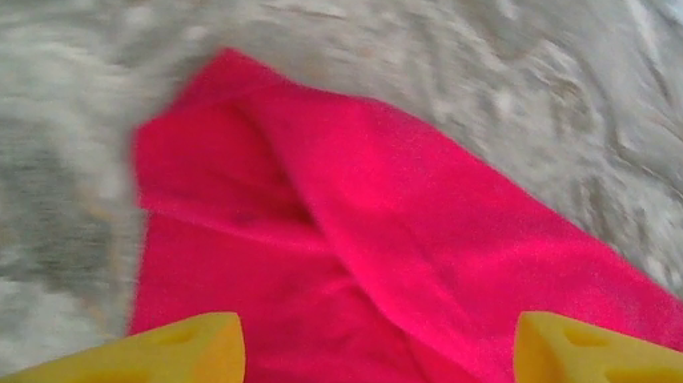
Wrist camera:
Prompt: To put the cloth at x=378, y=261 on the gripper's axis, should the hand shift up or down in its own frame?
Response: Down.

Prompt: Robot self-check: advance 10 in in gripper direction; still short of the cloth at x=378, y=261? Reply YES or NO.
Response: NO.

